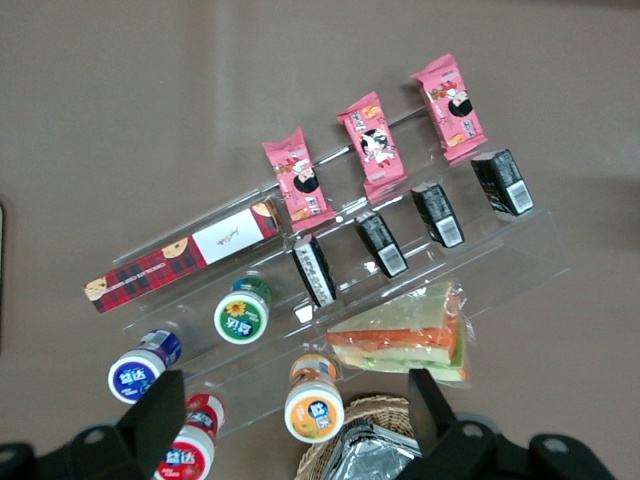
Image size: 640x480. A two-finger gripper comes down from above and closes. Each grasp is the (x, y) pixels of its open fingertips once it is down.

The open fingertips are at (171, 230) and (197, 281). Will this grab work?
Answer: Yes

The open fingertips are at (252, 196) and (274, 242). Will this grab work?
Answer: No

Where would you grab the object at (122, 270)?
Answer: [[176, 231], [199, 276]]

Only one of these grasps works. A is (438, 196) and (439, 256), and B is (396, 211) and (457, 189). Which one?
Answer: B

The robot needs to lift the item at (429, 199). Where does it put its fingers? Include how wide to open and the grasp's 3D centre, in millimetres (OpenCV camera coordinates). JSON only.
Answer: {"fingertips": [[407, 228], [462, 210]], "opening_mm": 68, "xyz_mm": [130, -25, 450]}

